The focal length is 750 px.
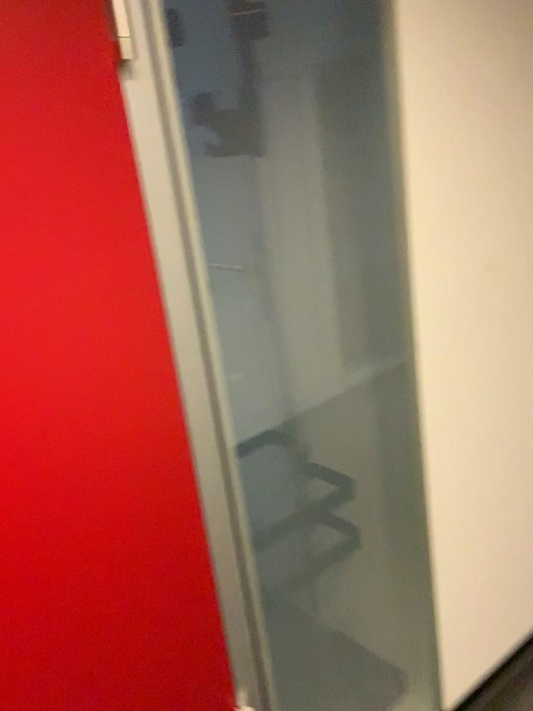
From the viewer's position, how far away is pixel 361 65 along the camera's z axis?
1.27 metres

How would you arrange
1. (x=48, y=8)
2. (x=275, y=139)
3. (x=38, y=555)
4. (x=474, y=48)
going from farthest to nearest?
(x=275, y=139) > (x=474, y=48) > (x=38, y=555) > (x=48, y=8)

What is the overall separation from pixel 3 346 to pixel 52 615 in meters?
0.38

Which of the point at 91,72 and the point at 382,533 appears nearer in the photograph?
the point at 91,72

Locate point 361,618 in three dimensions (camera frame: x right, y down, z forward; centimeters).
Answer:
(19, 54, 154)

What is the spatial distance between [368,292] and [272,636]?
2.18 ft

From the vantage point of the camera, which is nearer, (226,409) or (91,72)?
(91,72)

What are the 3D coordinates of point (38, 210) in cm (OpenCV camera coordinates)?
(-27, -17, 89)

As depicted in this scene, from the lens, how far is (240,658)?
1.28 meters

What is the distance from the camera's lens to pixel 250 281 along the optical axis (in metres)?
1.88

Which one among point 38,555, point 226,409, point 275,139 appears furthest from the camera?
point 226,409

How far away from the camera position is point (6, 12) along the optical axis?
83 cm

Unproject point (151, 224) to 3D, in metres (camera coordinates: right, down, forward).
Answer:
(-0.15, -0.17, 0.98)

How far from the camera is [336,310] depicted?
5.28 feet

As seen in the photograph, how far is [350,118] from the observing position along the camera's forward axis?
133 centimetres

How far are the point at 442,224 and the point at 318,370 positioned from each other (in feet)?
1.43

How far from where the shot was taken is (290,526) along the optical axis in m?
1.31

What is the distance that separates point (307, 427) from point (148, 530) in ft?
1.84

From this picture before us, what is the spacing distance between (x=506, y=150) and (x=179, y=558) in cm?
105

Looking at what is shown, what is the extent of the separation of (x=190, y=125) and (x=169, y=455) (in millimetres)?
934

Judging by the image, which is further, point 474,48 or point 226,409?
point 226,409

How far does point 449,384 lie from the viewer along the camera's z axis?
156 centimetres

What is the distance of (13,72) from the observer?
85 cm
